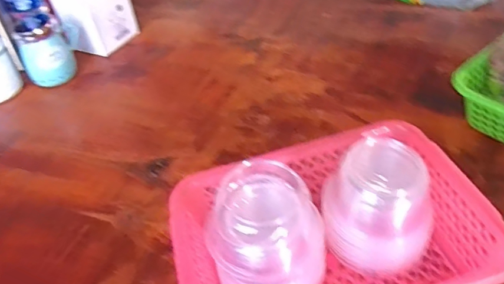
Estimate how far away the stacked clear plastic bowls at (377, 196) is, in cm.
47.2
